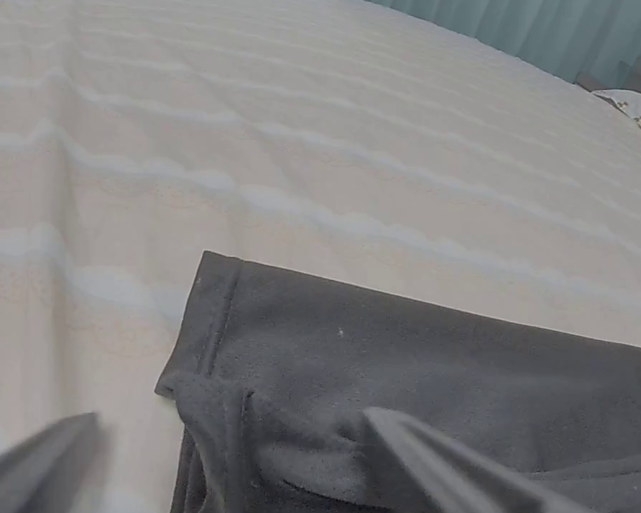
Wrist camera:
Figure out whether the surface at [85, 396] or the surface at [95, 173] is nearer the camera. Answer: surface at [85, 396]
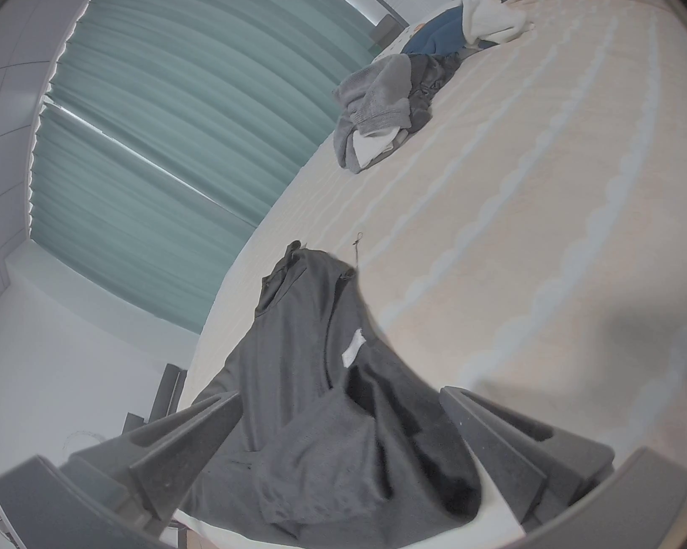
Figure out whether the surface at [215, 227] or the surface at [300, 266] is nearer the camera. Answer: surface at [300, 266]
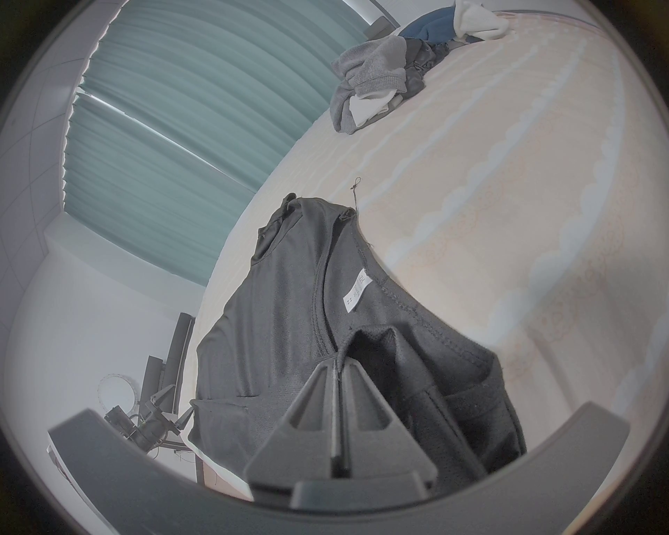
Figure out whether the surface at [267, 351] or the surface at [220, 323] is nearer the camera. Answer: surface at [267, 351]
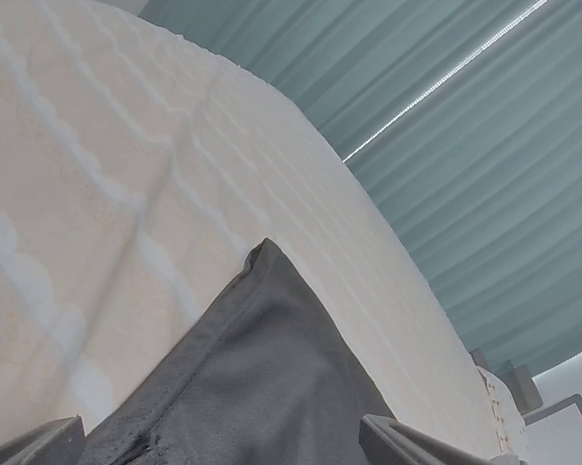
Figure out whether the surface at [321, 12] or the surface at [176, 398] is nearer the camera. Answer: surface at [176, 398]
